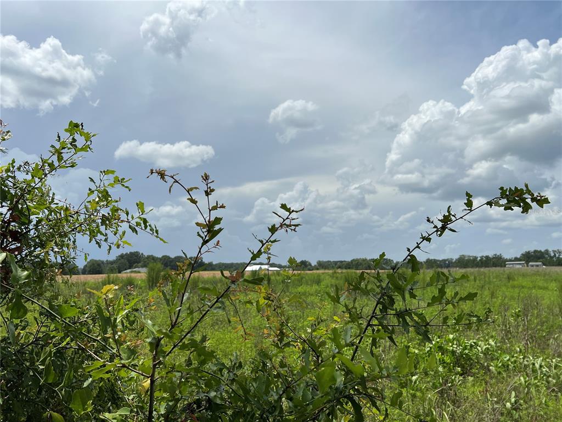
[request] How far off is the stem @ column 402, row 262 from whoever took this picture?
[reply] 1.87 metres
